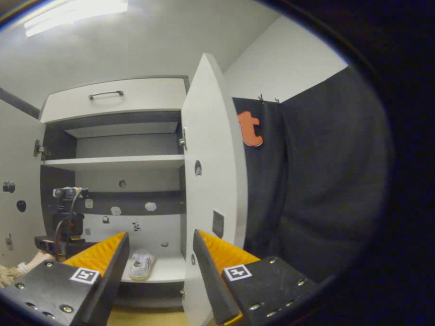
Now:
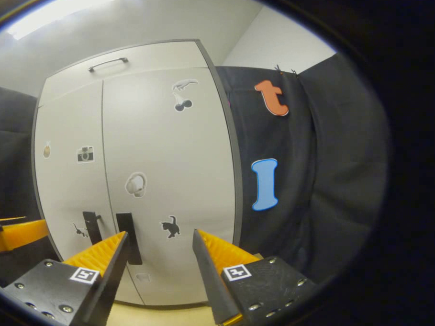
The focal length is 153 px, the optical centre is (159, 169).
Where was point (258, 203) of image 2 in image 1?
hidden
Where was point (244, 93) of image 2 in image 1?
hidden
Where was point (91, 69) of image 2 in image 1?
[91, 97]
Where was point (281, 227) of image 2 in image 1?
[253, 245]
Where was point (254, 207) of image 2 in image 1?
hidden
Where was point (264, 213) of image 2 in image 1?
hidden
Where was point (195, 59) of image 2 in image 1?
[181, 99]
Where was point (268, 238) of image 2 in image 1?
hidden
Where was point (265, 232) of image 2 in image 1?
hidden
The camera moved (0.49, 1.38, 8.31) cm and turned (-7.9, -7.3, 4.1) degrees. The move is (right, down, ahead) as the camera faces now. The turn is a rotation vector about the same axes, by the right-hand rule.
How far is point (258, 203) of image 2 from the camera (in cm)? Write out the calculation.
Match in image 1: hidden, so can't triangulate
Estimated depth ≈ 66.5 cm
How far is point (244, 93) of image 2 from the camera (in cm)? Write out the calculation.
Match in image 1: hidden, so can't triangulate
Estimated depth ≈ 62.3 cm
